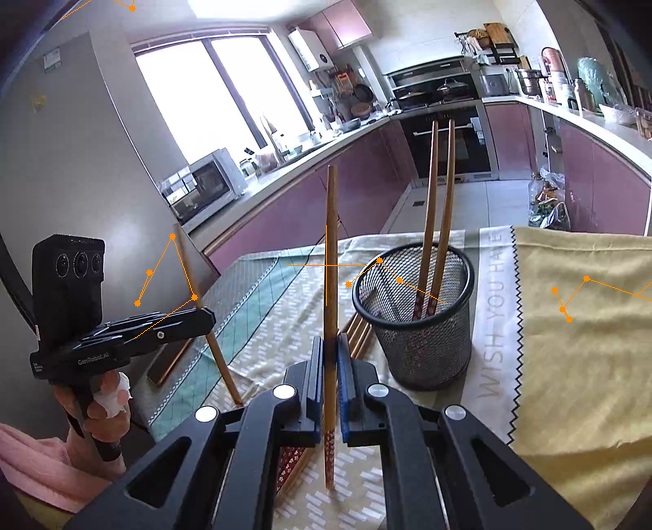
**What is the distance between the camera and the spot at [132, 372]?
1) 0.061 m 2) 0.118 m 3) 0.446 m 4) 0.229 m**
3

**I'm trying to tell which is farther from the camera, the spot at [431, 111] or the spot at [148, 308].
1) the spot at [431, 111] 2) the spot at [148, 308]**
1

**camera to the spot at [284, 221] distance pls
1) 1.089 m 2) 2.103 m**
1

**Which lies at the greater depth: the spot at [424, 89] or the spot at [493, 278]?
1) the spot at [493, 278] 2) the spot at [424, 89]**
2

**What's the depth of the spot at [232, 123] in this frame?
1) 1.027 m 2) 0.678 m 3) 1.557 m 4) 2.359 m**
3

